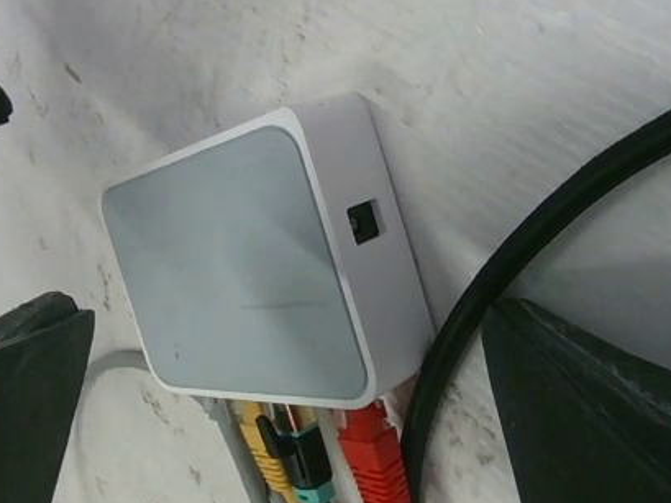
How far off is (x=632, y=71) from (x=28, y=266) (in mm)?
328

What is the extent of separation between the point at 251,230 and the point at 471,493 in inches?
3.35

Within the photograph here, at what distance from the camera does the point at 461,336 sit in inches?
6.33

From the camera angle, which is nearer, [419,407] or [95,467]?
[419,407]

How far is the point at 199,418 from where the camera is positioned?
0.911 ft

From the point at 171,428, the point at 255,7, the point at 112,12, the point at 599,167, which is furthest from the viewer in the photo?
the point at 171,428

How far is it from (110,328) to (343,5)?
0.677 feet

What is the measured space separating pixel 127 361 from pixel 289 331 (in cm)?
16.2

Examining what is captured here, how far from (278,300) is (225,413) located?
0.334 ft

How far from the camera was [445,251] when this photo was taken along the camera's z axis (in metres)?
0.161

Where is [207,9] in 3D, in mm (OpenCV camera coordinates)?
(-35, -67, 192)

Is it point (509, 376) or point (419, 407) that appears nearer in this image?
point (509, 376)

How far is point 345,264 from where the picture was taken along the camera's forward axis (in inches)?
6.07

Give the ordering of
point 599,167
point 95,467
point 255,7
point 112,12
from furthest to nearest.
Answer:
point 95,467 > point 112,12 > point 255,7 > point 599,167

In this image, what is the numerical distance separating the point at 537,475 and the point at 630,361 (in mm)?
29

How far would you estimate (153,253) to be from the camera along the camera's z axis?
20.7 centimetres

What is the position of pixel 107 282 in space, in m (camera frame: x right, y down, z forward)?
(-0.097, 0.013, 0.299)

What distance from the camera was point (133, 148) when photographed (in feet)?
0.809

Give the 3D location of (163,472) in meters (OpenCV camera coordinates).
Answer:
(-0.078, 0.100, 0.323)

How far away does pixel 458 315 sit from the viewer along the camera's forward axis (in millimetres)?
158

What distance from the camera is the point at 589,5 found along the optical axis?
0.392 ft

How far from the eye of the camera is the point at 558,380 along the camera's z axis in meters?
0.111

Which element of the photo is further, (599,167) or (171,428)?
(171,428)
